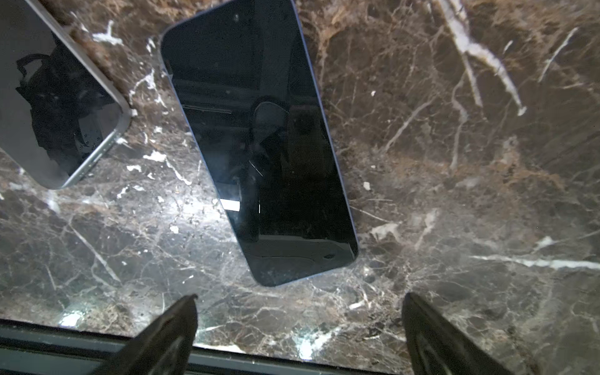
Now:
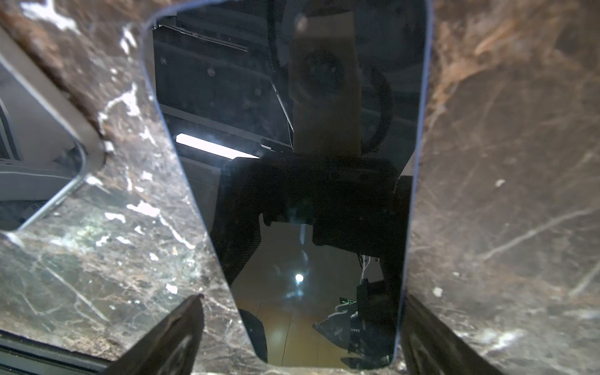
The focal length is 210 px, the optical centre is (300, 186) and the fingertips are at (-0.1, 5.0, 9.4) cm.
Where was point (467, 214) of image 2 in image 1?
[363, 118]
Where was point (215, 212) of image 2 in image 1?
[204, 148]
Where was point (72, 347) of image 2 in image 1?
[81, 326]
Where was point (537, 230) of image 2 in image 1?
[408, 121]
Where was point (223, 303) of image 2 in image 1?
[215, 235]
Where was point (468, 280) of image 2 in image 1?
[383, 170]
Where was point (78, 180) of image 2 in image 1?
[114, 134]
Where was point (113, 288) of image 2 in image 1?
[126, 240]
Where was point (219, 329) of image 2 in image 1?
[214, 265]
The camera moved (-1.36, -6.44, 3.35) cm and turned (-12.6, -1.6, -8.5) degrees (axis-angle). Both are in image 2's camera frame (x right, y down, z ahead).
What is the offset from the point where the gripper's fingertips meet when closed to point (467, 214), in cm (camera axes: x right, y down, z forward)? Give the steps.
Same point in image 1: (363, 118)
Lens distortion: small
Corrected for the turn = (363, 118) rotated by (12.6, 1.6, 8.5) degrees = (390, 73)
Shift in y = 73 - 214 = -141 px
Pixels from centre = 73 - 186 = -113 px
Depth = (focal length * move down - pixels from centre * move ahead) / shift = (210 * (-6.44) - (-113) * 3.35) / (-141) = (-1352.4 - (-378.55)) / (-141) = -973.85 / (-141) = 6.9 cm
Right of the camera = (x - centre x) * depth / focal length = (467 - 300) * 6.9 / 210 = 5.5 cm
Down from the camera = (y - centre y) * depth / focal length = (214 - 186) * 6.9 / 210 = 0.9 cm
Offset = (right, down, depth) - fingertips = (5.5, 0.9, 6.9) - (-0.1, 5.0, 9.4) = (5.6, -4.1, -2.5) cm
Is that point where the fingertips would close? no
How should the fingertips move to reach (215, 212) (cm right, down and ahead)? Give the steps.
Same point in image 1: (204, 148)
Lens distortion: small
Corrected for the turn = (204, 148) rotated by (12.6, 1.6, 8.5) degrees = (215, 84)
Shift in y = 84 - 212 = -128 px
Pixels from centre = 84 - 186 = -102 px
Depth = (focal length * move down - pixels from centre * move ahead) / shift = (210 * (-6.44) - (-102) * 3.35) / (-128) = (-1352.4 - (-341.7)) / (-128) = -1010.7 / (-128) = 7.9 cm
Right of the camera = (x - centre x) * depth / focal length = (215 - 300) * 7.9 / 210 = -3.2 cm
Down from the camera = (y - centre y) * depth / focal length = (212 - 186) * 7.9 / 210 = 1.0 cm
Offset = (right, down, depth) - fingertips = (-3.2, 1.0, 7.9) - (-0.1, 5.0, 9.4) = (-3.1, -4.0, -1.5) cm
Is that point where the fingertips would close? no
